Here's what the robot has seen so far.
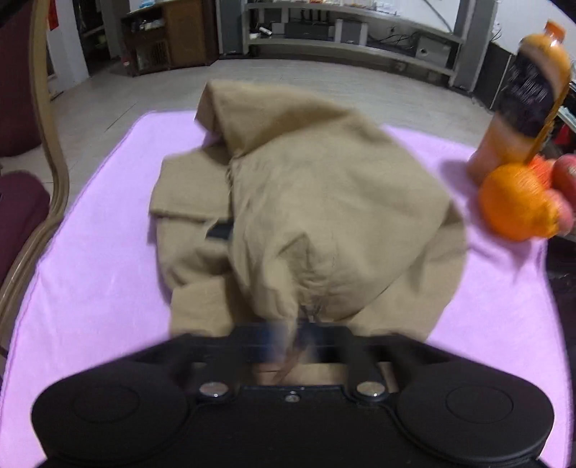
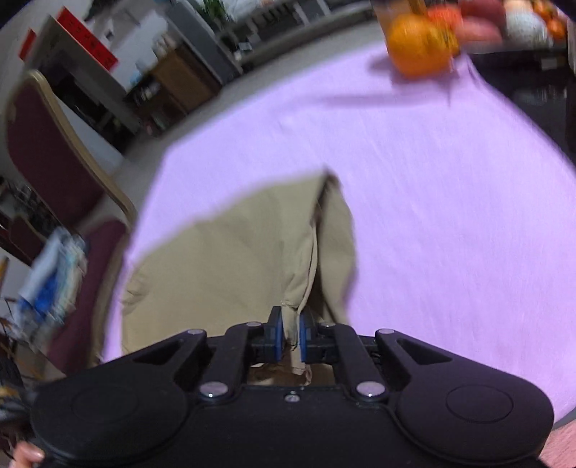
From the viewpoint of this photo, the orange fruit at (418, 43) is 240 millimeters away.
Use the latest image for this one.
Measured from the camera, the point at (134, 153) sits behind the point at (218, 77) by 736 millimeters.
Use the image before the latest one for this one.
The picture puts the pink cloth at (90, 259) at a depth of 245 millimeters.
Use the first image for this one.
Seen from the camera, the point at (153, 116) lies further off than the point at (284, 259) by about 268 millimeters.
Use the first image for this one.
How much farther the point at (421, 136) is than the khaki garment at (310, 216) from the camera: 235 millimeters.
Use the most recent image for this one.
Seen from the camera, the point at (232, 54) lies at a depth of 1780 millimeters.
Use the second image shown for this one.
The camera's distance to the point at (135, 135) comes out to 3218 millimeters.
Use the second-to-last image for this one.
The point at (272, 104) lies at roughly 254 millimeters from the camera.
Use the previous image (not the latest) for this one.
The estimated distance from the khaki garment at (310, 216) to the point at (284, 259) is 32 millimeters.
